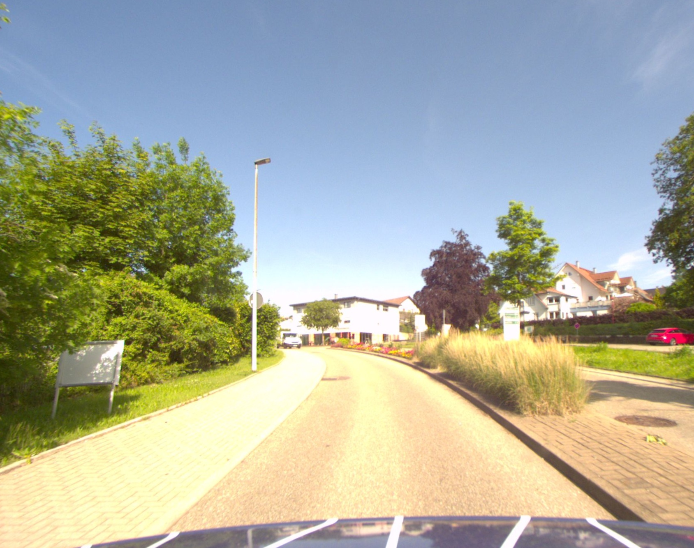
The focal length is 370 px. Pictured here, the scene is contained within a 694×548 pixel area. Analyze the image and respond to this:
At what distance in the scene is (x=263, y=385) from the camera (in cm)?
1107

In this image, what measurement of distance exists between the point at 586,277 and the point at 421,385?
75467 mm

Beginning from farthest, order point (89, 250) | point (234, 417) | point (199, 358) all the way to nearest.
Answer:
point (199, 358), point (89, 250), point (234, 417)

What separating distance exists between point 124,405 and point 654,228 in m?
40.2

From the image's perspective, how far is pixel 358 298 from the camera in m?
71.0

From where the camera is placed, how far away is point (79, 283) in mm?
5888

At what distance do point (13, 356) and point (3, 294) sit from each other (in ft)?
3.05

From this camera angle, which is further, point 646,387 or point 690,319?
point 690,319

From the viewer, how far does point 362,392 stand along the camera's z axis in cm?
965

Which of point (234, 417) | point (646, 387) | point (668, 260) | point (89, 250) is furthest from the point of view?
point (668, 260)

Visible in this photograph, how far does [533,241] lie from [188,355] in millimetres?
20924

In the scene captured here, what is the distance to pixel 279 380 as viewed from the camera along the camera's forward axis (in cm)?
1217

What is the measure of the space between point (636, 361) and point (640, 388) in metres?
3.19

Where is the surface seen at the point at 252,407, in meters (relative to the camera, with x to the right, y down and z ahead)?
(-1.99, 2.93, 8.18)

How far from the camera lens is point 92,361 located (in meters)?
7.14

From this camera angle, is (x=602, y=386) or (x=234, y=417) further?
(x=602, y=386)

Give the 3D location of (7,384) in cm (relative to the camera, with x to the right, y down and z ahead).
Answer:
(-451, 154, 561)

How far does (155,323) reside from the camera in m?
10.8

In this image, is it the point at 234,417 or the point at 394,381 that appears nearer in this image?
the point at 234,417

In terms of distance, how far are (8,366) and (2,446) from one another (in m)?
1.20

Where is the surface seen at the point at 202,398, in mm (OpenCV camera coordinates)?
(-3202, 2854, 8726)

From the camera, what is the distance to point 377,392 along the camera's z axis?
9621 mm

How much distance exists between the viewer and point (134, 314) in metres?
10.8
